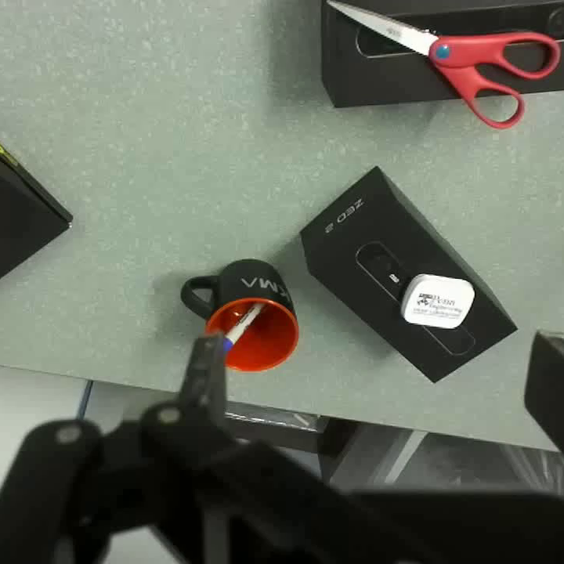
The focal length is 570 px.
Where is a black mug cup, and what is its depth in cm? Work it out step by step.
Position in the image: (248, 283)
Opposite edges: (224, 268), (263, 369)
Apparent span = √((263 - 224)² + (369 - 268)²) = 108 px
Physical span ≈ 10.8 cm
Distance from the camera = focal length × physical span / apparent span = 570 × 10.8 / 108 = 57.0 cm
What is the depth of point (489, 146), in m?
0.539
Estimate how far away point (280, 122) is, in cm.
51.7
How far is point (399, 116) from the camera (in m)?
0.519
